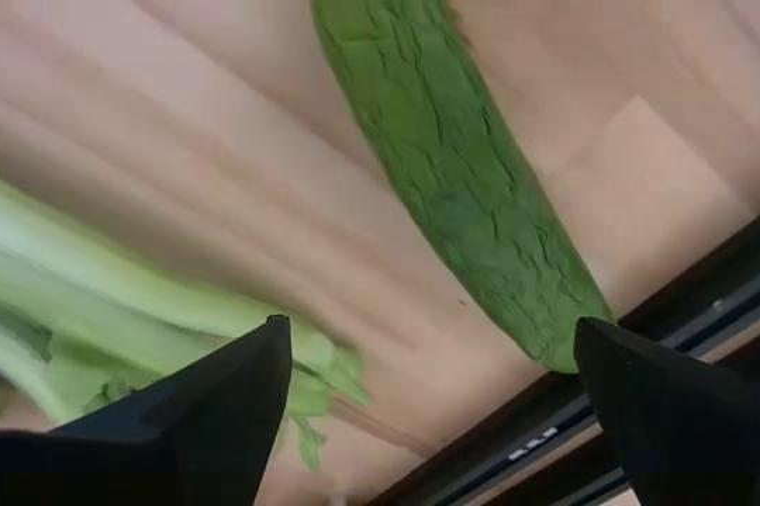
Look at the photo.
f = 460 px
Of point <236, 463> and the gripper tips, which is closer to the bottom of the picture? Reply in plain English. Point <236, 463> is nearer the bottom of the picture than the gripper tips.
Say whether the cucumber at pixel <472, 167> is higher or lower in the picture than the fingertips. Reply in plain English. The cucumber at pixel <472, 167> is higher in the picture.
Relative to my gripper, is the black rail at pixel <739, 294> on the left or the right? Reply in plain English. Measured against the claw, the black rail at pixel <739, 294> lies right.
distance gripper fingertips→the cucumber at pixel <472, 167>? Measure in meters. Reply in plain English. The cucumber at pixel <472, 167> sits 0.045 meters from the gripper's fingertips.
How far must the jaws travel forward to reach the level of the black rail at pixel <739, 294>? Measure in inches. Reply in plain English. In the pointing direction, the distance still to close between the jaws and the black rail at pixel <739, 294> is 2.0 inches.
